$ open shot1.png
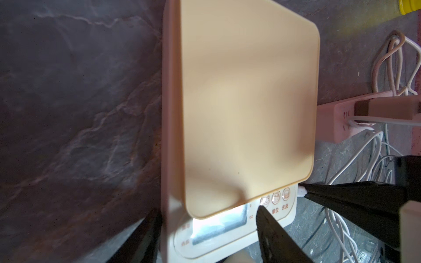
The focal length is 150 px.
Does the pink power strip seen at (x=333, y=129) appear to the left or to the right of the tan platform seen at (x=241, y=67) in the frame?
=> Right.
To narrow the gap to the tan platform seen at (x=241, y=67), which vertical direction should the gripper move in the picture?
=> Up.
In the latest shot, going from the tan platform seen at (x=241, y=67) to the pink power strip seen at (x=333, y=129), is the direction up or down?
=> Down.
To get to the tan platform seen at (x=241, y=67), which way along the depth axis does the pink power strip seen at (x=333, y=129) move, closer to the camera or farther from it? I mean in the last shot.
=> Closer.
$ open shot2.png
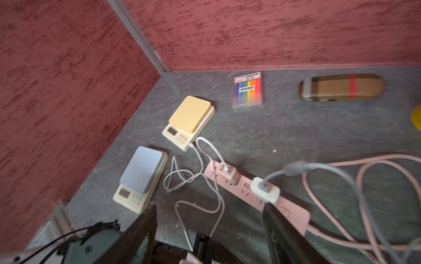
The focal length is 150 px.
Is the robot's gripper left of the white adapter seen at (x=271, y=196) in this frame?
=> Yes.
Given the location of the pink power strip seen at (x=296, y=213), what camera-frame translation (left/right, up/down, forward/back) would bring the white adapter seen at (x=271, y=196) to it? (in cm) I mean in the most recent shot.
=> Right by 5.6 cm, down by 4.0 cm, forward by 2.4 cm.
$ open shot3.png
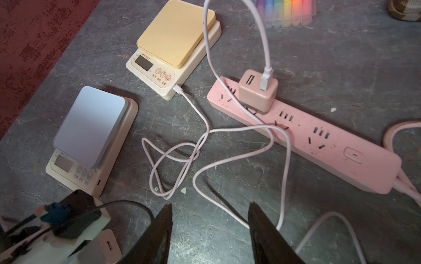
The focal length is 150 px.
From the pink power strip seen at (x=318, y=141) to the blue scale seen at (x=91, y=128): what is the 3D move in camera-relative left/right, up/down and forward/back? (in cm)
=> Left by 34.3 cm, up by 1.6 cm, forward by 9.1 cm.
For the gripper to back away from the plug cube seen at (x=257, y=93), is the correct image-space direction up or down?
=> Down.
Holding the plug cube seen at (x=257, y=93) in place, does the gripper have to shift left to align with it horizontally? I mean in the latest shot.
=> No.
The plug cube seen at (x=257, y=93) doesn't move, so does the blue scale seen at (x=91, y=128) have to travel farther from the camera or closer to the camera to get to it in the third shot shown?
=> Closer.
